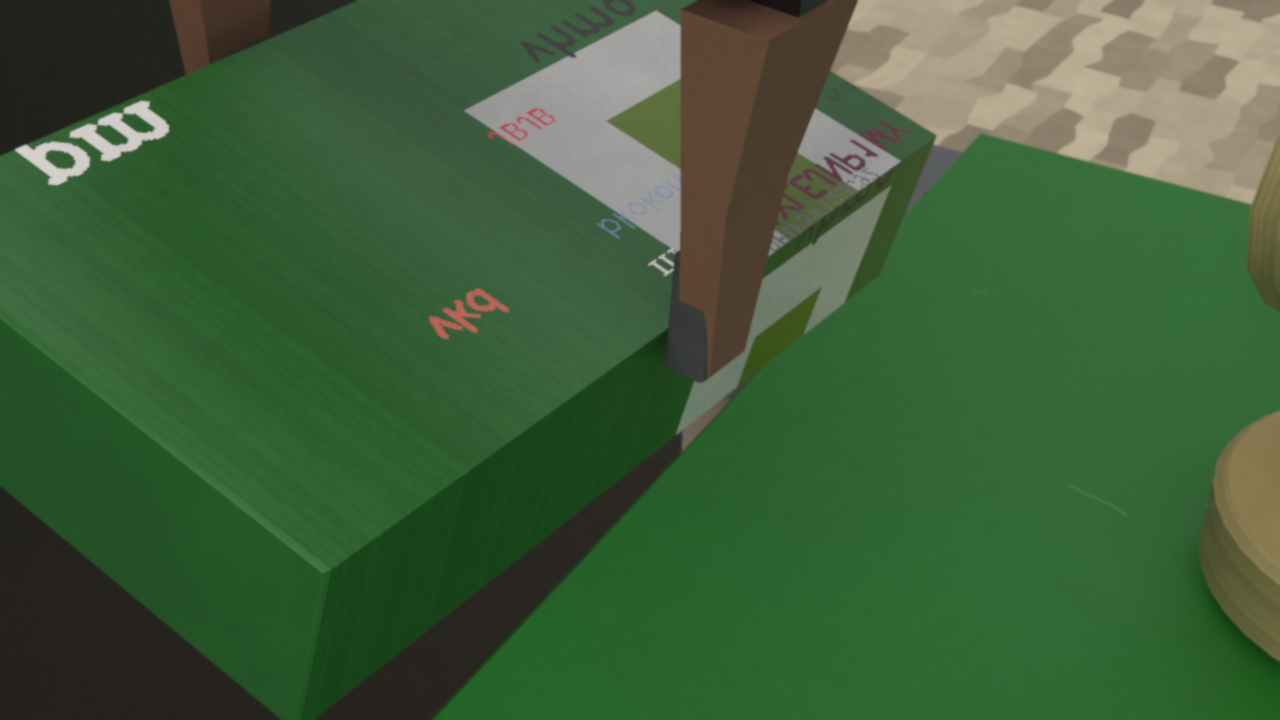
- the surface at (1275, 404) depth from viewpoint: 76.5 cm
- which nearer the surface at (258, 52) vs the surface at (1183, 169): the surface at (258, 52)
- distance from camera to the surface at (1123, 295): 82.9 cm
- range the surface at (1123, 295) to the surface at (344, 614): 60.4 cm
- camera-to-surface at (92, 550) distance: 30.3 cm
